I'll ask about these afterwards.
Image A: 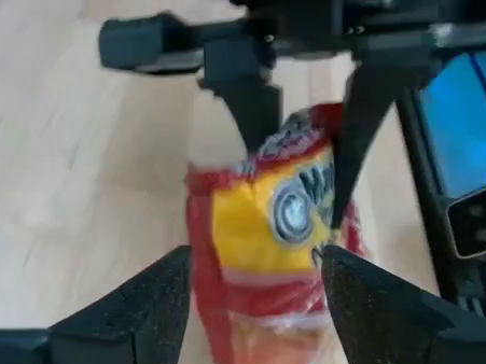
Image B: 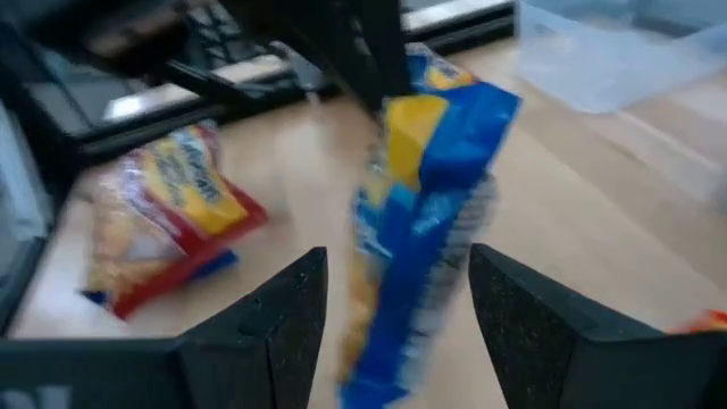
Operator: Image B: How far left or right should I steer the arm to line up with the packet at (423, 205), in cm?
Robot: right by 0.5 centimeters
